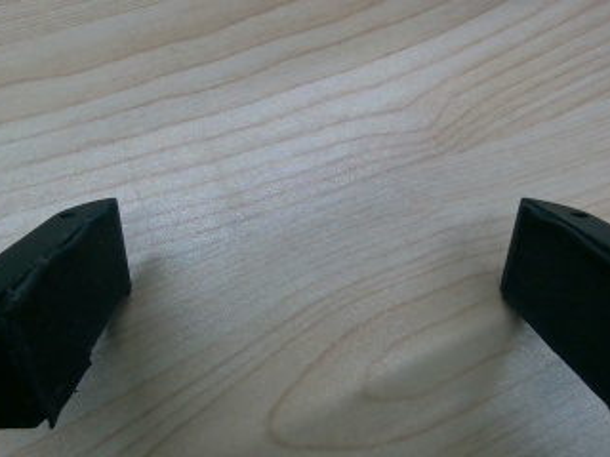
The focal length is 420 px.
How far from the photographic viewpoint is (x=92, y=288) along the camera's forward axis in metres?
0.075

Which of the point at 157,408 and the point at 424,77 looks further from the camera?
the point at 424,77

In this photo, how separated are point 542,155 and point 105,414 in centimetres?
12.8

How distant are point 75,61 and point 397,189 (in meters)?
0.104

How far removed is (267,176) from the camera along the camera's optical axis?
111mm

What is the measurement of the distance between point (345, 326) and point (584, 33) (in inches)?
4.93

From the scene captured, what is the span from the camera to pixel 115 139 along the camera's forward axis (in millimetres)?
113

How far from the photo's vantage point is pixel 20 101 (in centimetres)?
11.6

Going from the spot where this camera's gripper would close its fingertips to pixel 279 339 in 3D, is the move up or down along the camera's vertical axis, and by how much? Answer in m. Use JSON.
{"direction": "down", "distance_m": 0.023}

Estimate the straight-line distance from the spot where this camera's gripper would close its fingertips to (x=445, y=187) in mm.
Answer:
35

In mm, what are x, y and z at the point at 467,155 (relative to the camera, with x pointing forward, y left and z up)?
(116, -45, 20)

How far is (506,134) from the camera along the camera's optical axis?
0.120m

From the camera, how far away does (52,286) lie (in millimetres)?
64

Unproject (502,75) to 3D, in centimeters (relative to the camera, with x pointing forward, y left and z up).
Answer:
(12.8, -6.0, 4.7)

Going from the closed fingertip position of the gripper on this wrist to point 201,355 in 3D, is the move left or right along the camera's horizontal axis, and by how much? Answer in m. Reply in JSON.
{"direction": "left", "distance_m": 0.029}

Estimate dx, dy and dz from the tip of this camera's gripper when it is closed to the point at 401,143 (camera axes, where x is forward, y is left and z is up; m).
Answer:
(0.005, -0.022, 0.026)

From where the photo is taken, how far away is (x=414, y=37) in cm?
13.3

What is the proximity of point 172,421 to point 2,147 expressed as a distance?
0.087 meters

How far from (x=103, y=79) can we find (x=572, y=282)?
0.129 meters

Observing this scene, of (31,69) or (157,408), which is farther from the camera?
(31,69)

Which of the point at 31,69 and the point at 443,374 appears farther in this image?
the point at 31,69

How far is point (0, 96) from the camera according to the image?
4.59 inches

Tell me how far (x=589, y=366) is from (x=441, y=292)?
3.4 cm

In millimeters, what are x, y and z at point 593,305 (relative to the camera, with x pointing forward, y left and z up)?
(71, -48, -13)

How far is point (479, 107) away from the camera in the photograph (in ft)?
0.404
